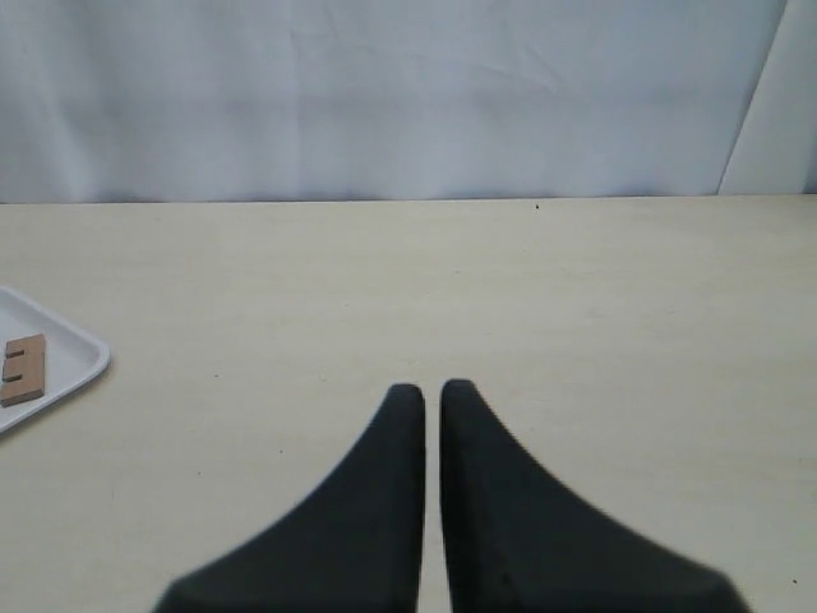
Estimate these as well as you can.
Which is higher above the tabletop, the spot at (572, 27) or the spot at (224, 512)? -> the spot at (572, 27)
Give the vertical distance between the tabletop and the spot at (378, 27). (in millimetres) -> 185 millimeters
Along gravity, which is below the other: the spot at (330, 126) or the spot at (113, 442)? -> the spot at (113, 442)
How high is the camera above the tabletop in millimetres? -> 280 millimeters
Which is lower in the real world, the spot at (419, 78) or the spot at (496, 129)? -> the spot at (496, 129)
